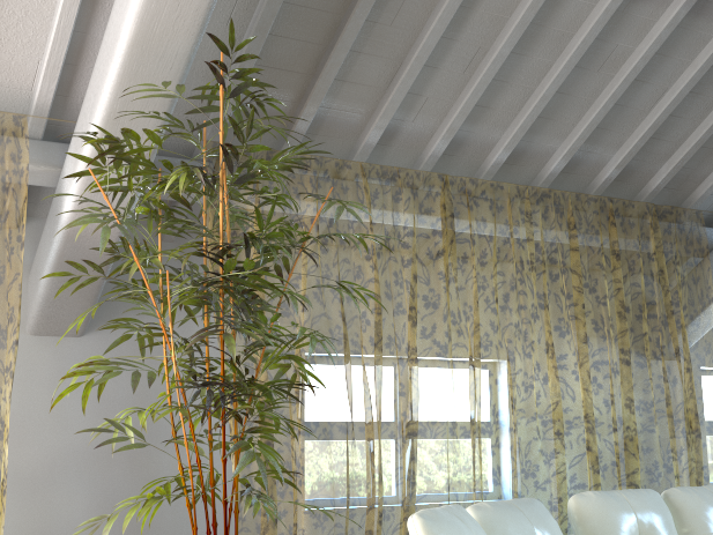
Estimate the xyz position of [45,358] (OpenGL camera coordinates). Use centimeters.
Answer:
(-165, -48, -563)

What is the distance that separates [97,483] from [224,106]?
8.50ft

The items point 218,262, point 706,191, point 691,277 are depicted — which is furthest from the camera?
point 691,277

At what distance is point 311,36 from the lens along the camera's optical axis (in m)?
5.06

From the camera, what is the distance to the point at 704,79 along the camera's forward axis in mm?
5919

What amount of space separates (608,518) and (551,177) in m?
3.00

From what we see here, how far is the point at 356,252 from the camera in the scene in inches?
442

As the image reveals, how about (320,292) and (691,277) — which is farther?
(691,277)

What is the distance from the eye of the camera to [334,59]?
5125 mm

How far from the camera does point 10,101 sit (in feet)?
16.5

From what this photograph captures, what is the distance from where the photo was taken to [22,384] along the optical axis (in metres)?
5.56

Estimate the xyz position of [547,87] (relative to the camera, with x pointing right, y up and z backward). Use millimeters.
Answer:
(1058, 1001, -5611)

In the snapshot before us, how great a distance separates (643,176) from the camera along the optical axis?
6.59 meters

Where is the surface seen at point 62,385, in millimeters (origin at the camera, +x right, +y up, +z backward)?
(-1563, -629, -5645)

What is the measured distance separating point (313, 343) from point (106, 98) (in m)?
1.45

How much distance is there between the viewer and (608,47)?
218 inches

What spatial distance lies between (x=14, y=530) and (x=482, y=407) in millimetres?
6169

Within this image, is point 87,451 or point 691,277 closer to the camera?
point 87,451

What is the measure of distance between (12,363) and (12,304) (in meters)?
0.79

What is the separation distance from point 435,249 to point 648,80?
5.29 m

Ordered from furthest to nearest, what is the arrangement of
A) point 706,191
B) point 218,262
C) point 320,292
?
point 320,292, point 706,191, point 218,262

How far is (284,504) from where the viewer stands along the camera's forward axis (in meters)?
10.5

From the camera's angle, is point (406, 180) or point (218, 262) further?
point (406, 180)
